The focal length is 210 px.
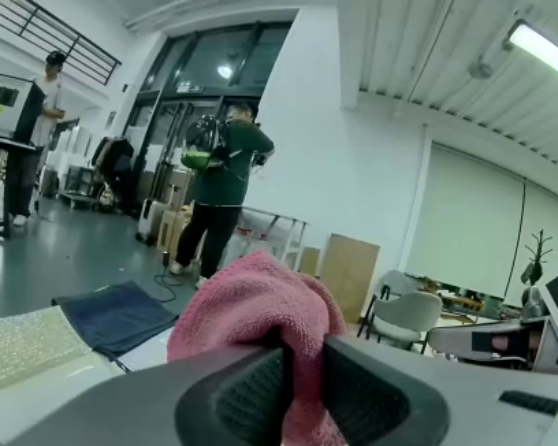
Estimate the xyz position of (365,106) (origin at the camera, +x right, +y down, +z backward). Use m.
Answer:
(1.121, -1.590, -2.457)

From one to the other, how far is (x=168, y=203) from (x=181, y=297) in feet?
5.451

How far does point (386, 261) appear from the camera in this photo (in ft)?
7.526

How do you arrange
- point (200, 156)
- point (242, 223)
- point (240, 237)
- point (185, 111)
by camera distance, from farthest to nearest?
point (185, 111), point (242, 223), point (240, 237), point (200, 156)

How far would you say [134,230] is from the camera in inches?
110.54

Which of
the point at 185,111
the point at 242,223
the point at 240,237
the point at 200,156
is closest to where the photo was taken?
the point at 200,156

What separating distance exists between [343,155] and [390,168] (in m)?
0.623

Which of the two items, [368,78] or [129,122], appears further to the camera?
[129,122]

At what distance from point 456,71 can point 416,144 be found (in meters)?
1.037

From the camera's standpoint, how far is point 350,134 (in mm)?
2539

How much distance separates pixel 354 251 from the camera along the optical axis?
2.334 metres

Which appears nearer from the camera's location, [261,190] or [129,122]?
[261,190]

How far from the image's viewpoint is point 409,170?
2.331 meters

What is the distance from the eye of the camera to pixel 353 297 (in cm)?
226.9

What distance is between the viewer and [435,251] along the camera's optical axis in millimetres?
2250

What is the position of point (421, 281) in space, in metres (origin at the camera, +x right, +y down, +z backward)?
(1.753, 0.712, -2.156)

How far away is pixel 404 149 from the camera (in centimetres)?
236.9

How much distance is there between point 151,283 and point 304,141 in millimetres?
2348

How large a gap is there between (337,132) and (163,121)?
11.009 ft

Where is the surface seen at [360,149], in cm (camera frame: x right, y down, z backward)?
(102.8, -95.9, -249.4)

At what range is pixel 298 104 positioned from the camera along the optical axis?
9.002ft

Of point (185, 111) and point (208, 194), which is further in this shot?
point (185, 111)

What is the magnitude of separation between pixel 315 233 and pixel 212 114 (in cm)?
274.6
